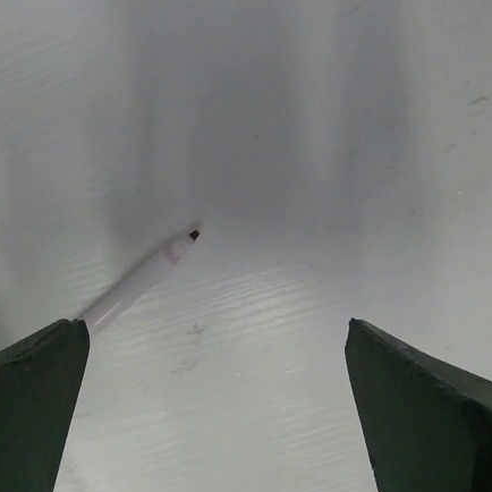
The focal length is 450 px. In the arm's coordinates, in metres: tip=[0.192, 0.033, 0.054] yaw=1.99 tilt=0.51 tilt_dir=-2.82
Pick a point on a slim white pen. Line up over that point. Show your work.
Slim white pen: pixel (159, 264)
Spot straight below the gripper: (210, 281)
Offset right in the image ≈ -0.021 m
Offset up in the image ≈ 0.008 m
Image right, in the arm's axes = (cos(yaw), sin(yaw)) = (cos(1.99), sin(1.99)) = (-0.407, 0.913)
Image up, in the arm's axes = (-sin(yaw), cos(yaw)) = (-0.913, -0.407)
Move = offset right × image right + offset up × image up = -0.021 × (-0.407, 0.913) + 0.008 × (-0.913, -0.407) = (0.001, -0.022) m
Target = tip + move = (0.192, 0.033) + (0.001, -0.022) = (0.193, 0.011) m
Length of the move = √(0.001² + (-0.022)²) = 0.022 m
Lined up already (within 0.02 m)? 0.022 ≥ 0.02, so no
